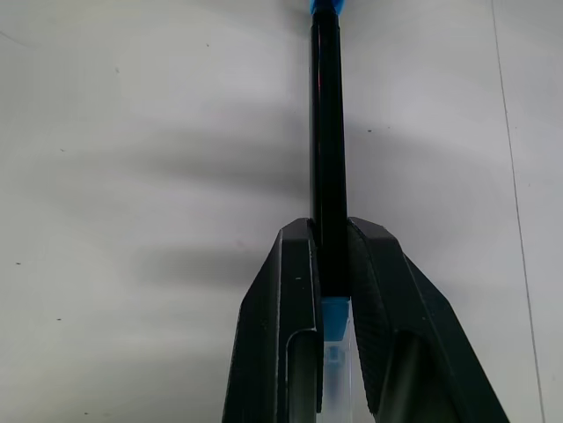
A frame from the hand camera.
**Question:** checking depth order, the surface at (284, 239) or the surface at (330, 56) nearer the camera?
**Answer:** the surface at (284, 239)

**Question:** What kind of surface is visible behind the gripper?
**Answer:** It is a plain whitish surface with small dark specks and a thin dark line.

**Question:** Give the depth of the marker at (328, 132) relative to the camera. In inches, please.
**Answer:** 4 inches

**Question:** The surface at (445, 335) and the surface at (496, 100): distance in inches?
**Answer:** 7 inches

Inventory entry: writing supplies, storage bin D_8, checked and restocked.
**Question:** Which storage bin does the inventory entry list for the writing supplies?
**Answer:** The writing supplies are listed in storage bin D_8.

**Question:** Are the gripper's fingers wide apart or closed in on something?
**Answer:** They are closed in around a slim object.

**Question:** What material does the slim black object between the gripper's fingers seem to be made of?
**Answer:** Smooth, shiny plastic

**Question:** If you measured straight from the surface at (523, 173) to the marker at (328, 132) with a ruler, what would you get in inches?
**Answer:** 6 inches

